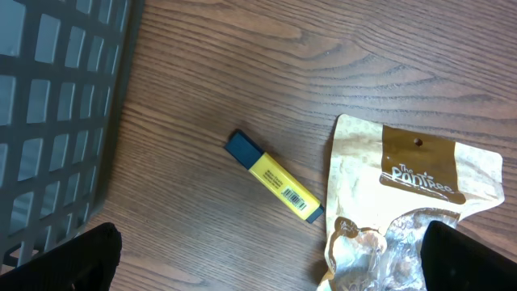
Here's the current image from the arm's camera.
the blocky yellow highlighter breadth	2.4 cm
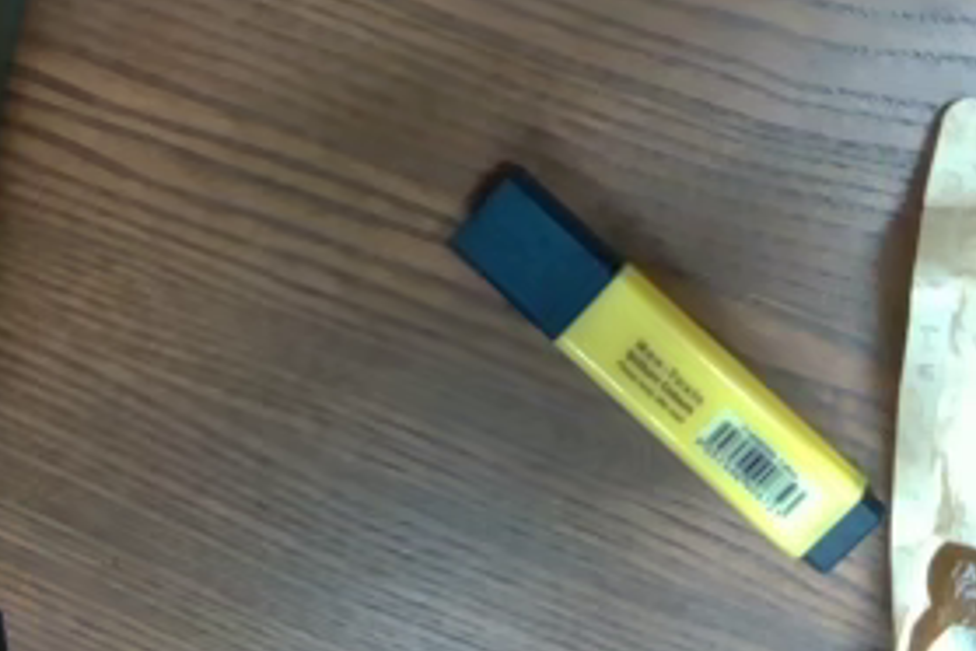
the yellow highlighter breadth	2.4 cm
